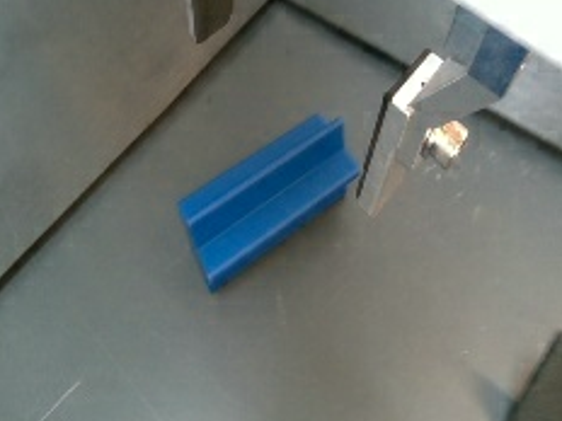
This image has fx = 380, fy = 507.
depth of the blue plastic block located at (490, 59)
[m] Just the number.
0.090
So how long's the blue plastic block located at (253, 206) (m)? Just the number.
0.100
